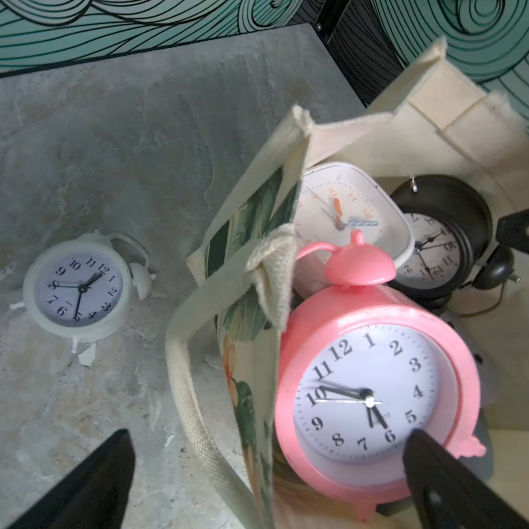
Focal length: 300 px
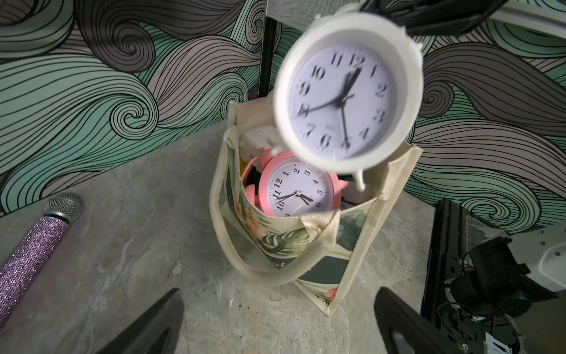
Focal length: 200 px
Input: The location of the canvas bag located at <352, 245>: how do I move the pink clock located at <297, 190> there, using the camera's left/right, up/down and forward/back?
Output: right: 2.5 inches, down: 2.4 inches and back: 0.9 inches
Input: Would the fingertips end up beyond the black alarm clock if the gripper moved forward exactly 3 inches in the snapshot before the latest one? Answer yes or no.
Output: no
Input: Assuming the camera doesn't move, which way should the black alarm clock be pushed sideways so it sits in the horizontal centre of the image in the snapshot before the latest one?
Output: left
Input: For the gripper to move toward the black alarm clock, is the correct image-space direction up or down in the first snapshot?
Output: up
